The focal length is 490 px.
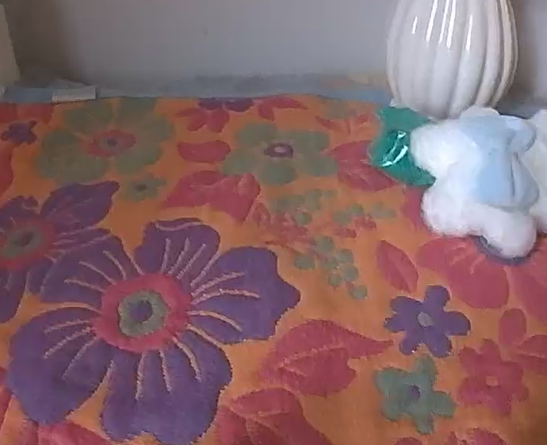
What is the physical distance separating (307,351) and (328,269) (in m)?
0.04

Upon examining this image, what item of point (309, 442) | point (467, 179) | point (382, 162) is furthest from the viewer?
point (382, 162)

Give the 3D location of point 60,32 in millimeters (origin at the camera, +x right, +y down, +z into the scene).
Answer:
(-195, -184, 398)

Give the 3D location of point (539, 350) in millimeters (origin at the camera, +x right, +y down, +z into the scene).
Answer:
(99, 44, 158)

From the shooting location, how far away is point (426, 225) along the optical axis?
0.730 feet

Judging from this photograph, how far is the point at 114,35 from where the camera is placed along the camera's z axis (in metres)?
0.40

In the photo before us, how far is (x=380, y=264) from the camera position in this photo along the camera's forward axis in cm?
20.0

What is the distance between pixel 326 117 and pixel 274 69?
0.389 feet

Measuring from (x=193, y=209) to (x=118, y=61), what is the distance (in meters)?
0.25

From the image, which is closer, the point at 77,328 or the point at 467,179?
the point at 77,328

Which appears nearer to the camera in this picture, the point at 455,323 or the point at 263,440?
the point at 263,440

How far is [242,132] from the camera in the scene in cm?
30.7

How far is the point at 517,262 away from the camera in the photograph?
0.20 metres

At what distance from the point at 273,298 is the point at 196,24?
30.3 centimetres

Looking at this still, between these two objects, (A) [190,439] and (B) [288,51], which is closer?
(A) [190,439]

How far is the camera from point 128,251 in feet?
0.70

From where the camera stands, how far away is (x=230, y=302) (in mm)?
183

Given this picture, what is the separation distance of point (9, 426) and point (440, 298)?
167 mm

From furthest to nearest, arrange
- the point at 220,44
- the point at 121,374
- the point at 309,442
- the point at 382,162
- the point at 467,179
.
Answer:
the point at 220,44, the point at 382,162, the point at 467,179, the point at 121,374, the point at 309,442

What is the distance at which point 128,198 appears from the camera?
249mm

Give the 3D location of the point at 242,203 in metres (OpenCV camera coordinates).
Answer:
(-0.015, -0.010, 0.239)

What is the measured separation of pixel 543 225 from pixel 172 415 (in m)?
0.17

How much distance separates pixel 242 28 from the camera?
0.40 meters
